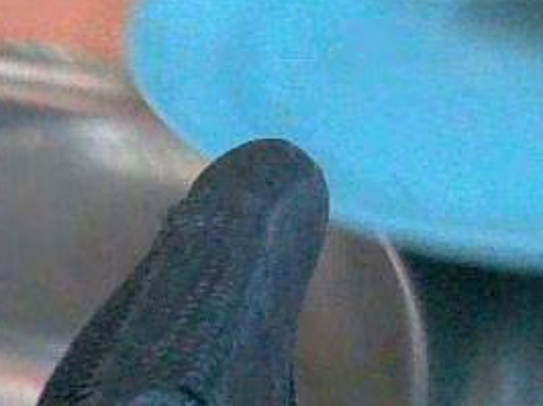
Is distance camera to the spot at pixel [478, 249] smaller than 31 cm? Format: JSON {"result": true}
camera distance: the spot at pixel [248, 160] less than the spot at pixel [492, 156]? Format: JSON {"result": true}
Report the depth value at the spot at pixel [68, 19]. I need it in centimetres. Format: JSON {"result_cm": 35.6}
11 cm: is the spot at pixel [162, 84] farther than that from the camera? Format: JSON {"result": true}
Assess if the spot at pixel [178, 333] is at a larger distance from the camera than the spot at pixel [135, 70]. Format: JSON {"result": false}
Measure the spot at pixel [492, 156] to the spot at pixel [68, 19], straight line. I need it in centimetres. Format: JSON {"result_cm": 20.8}
